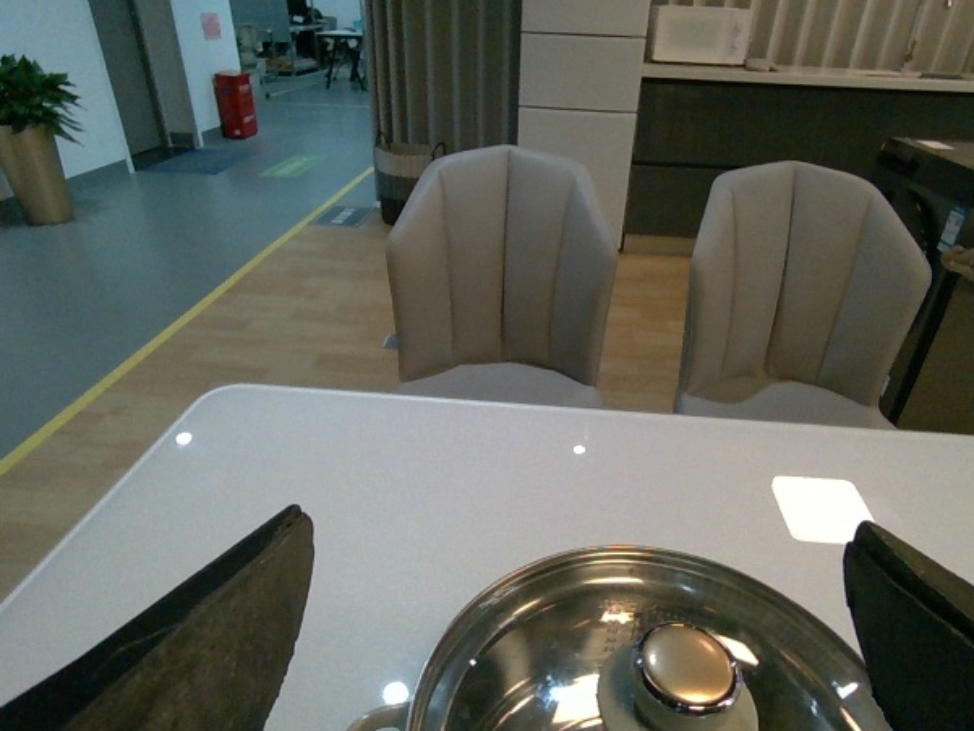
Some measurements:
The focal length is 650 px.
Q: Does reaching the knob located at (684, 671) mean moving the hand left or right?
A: Right.
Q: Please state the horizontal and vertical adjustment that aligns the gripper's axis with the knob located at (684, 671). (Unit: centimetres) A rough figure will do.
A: Right by 6 cm and down by 16 cm.
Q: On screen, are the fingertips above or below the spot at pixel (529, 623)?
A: Above.
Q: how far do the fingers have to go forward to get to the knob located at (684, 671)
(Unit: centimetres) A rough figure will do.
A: About 9 cm.
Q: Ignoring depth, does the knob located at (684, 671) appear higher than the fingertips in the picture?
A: No.
